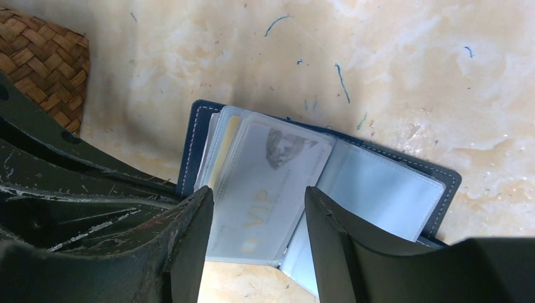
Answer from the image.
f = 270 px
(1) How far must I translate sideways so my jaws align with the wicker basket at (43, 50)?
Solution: 13.8 cm to the left
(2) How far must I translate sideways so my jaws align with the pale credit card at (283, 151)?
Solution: 1.3 cm to the right
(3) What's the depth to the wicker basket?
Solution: 17.1 cm
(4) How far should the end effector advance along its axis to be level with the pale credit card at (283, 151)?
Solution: 1.7 cm
